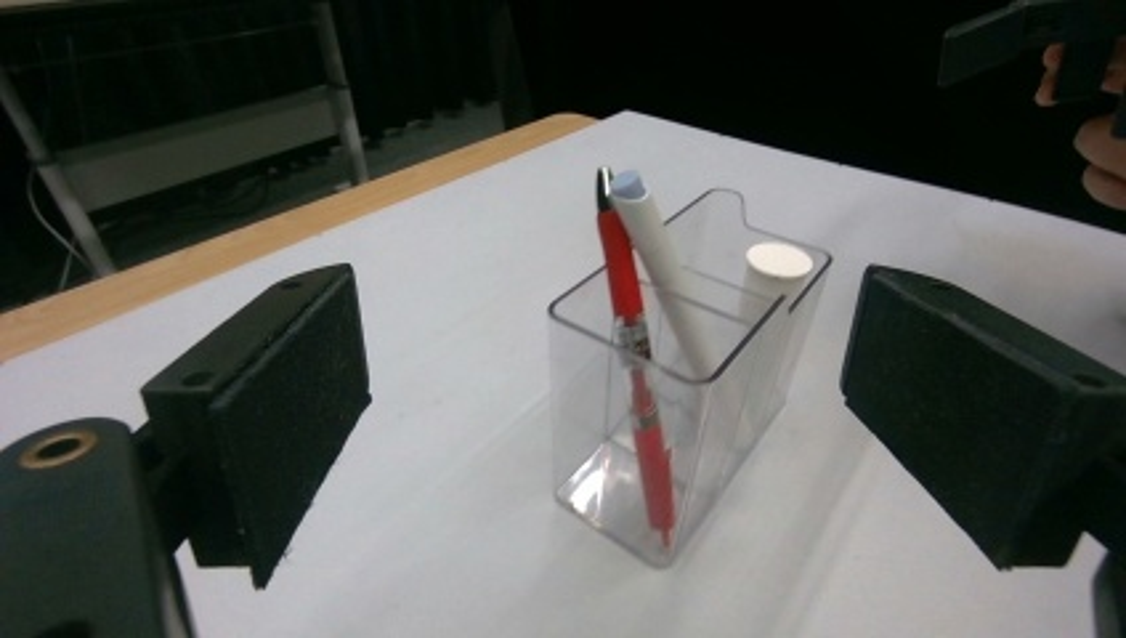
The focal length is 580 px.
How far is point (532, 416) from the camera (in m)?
0.298
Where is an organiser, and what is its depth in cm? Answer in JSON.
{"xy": [747, 304], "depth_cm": 23.9}
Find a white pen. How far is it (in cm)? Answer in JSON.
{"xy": [636, 206], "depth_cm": 19.6}
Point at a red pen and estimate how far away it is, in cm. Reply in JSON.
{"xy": [630, 330], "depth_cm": 21.5}
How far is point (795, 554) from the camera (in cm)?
23.4
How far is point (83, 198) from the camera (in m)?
1.472
